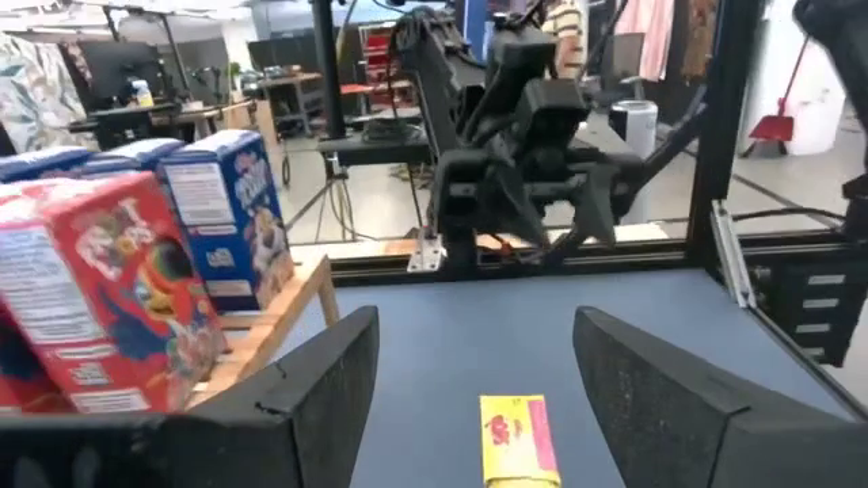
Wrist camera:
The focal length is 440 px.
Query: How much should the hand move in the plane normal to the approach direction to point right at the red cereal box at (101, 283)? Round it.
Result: Shift 7 inches to the left and 1 inch down.
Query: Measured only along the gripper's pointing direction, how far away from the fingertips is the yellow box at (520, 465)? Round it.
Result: It's 3 inches.
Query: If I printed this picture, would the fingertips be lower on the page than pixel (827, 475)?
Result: No.
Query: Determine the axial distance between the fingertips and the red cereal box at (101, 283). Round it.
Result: 3 inches in the pointing direction.
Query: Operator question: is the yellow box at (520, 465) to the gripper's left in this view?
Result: No.
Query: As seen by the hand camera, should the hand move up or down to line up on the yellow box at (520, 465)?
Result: I'd say down.
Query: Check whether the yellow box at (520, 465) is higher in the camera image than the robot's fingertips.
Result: No.
